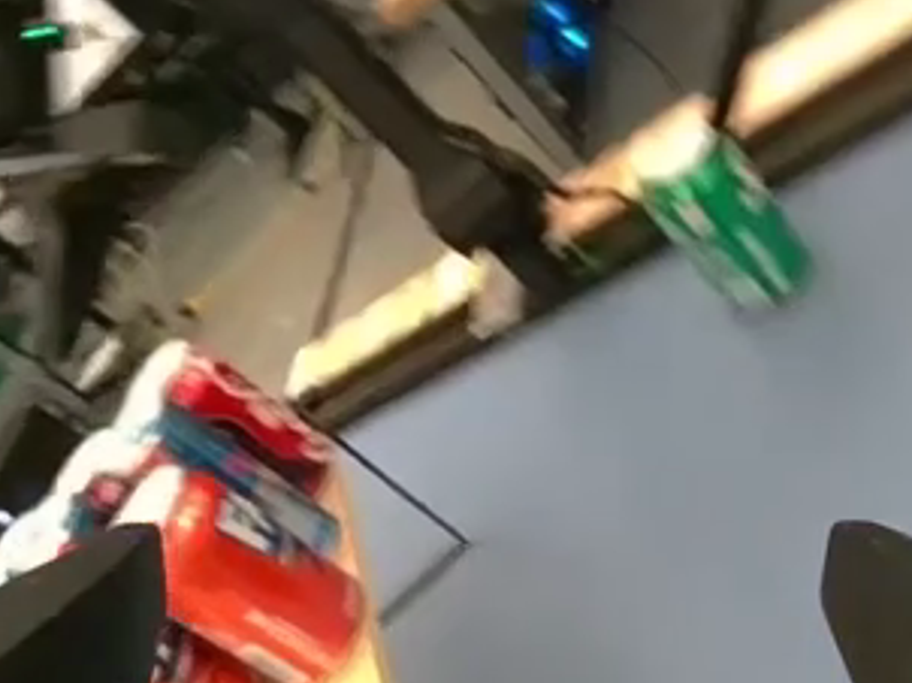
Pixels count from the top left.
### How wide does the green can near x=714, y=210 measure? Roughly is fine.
Around 7 centimetres.

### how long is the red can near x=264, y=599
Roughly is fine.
Around 14 centimetres.

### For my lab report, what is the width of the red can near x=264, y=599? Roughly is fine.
Around 6 centimetres.

